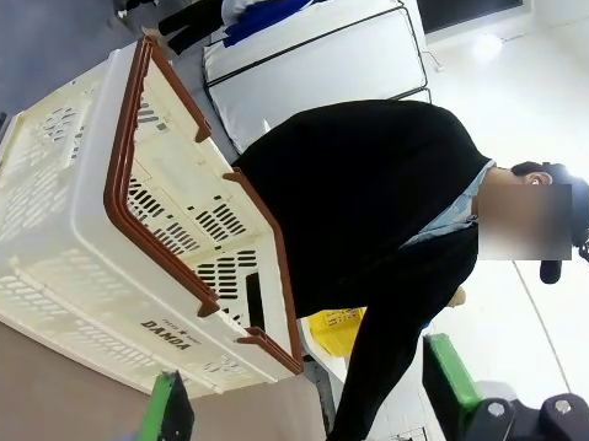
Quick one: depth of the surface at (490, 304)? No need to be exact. 3.47 m.
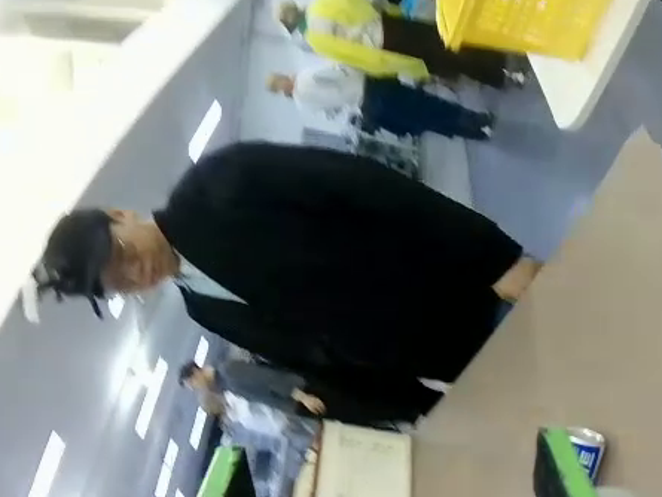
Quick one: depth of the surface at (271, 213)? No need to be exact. 0.86 m.
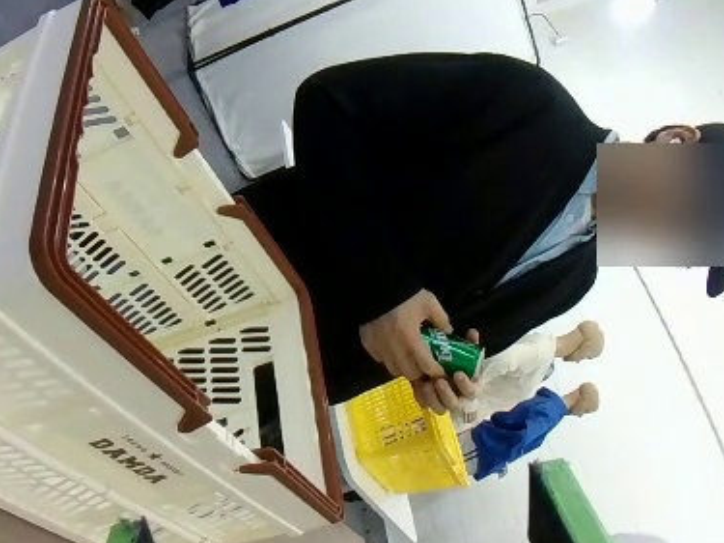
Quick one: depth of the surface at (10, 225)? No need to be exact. 0.30 m.
